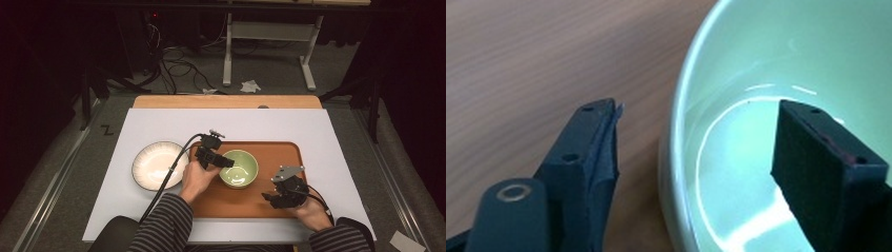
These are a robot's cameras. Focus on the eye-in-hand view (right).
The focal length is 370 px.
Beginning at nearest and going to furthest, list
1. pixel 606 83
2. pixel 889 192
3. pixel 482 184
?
pixel 889 192 < pixel 482 184 < pixel 606 83

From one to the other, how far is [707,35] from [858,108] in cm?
9.7

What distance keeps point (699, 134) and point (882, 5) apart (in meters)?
0.08

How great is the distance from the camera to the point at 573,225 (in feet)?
0.24

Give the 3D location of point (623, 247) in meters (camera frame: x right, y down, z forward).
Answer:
(-0.016, 0.043, 0.132)

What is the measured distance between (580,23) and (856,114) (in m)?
0.12

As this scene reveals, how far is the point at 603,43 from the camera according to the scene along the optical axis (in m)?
0.15

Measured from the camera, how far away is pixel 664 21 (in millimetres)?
157

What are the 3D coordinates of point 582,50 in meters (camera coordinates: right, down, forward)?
(-0.034, -0.029, 0.143)

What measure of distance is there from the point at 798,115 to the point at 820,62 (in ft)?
0.21

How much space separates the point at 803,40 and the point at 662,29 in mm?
56

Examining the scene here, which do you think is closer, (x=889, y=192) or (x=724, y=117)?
(x=889, y=192)

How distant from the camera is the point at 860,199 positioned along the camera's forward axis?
74mm

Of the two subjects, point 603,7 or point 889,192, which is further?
point 603,7

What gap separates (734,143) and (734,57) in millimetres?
36

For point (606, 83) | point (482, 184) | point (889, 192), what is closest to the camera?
point (889, 192)

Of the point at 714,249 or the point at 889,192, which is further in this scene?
the point at 714,249

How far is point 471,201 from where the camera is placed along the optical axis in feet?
0.39

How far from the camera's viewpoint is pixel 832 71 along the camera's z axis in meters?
0.15

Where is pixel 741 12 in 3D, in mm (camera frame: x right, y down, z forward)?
(22, -34, 111)

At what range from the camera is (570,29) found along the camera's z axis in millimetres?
143

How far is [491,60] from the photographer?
0.13 m

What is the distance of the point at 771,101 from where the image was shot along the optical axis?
6.21 inches
